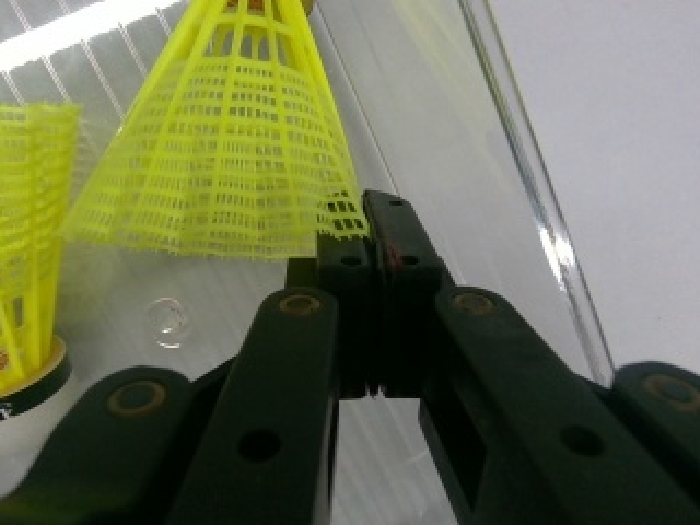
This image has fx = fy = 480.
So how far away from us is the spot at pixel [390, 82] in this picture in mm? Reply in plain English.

Approximately 138 millimetres.

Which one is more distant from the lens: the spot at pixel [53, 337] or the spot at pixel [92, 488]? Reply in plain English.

The spot at pixel [53, 337] is farther.

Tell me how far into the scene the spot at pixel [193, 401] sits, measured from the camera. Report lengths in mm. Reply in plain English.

It's 60 millimetres away.

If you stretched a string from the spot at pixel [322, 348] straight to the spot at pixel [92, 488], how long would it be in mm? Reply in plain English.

About 33 millimetres apart.

